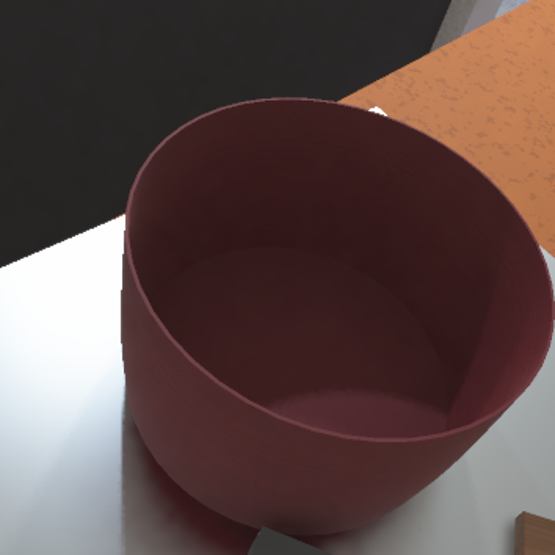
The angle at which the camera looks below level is 49°.
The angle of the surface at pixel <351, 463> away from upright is 0°.
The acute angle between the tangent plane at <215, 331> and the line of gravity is 90°.
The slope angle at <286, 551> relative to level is 0°.
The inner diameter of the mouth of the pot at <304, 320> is 24.6 centimeters.
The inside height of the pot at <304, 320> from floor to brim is 14.2 centimeters.
